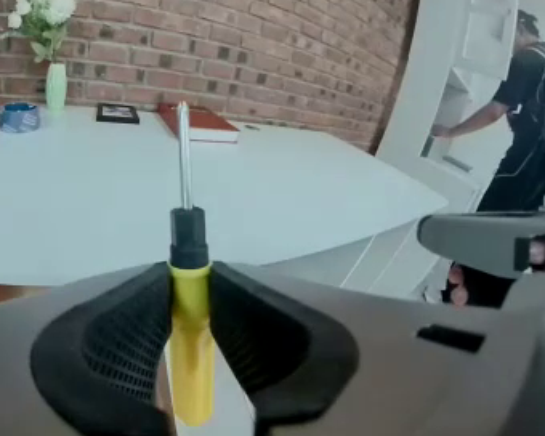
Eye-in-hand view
| depth to the surface at (170, 13) | 47.4 cm |
| the yellow handle at (193, 331) depth value | 11.9 cm |
| distance camera to the surface at (63, 295) | 6.5 cm |
| the surface at (177, 363) camera range | 12.5 cm |
| the surface at (127, 255) camera distance | 21.1 cm |
| depth to the surface at (172, 322) | 11.5 cm |
